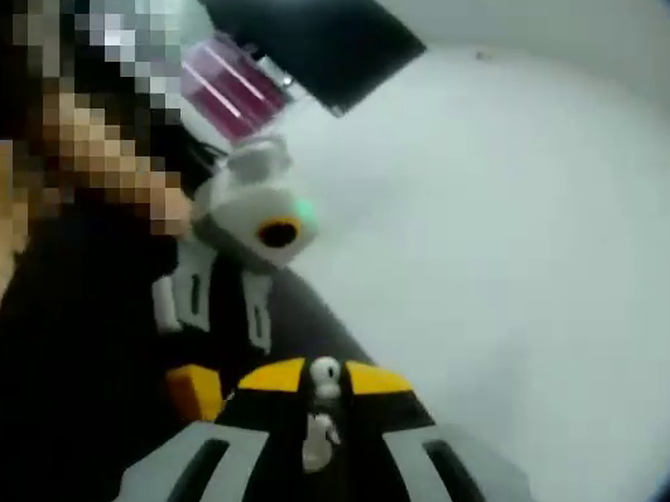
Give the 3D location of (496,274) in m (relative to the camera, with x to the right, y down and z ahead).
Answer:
(0.422, 0.065, 0.606)

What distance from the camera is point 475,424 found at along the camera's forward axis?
458 millimetres

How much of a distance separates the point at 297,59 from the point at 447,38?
1392 mm

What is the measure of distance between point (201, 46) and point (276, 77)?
26.2 centimetres

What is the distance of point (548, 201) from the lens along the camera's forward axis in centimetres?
59.6

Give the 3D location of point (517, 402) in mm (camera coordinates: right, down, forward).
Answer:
(419, 352, 428)

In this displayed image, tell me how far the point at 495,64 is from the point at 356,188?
1.092 m

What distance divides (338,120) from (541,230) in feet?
3.704

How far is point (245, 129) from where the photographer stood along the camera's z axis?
59.9 cm

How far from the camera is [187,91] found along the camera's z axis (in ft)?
1.728

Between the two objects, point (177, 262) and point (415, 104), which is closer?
point (177, 262)

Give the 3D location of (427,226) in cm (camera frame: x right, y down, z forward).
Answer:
(28.1, -7.3, 77.9)

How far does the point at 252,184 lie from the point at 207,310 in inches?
3.07

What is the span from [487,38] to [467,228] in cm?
141.2

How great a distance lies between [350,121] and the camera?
126.3cm

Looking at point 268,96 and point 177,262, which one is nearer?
point 177,262

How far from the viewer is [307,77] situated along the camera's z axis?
564mm

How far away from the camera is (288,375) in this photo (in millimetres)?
97

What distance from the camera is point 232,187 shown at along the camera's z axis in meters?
0.147

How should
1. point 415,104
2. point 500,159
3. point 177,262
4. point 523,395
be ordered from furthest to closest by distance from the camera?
point 415,104 → point 500,159 → point 523,395 → point 177,262

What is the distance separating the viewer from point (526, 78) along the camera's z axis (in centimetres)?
82.9

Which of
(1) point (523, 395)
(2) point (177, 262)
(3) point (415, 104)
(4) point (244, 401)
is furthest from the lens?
(3) point (415, 104)

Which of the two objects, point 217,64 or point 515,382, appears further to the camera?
point 217,64
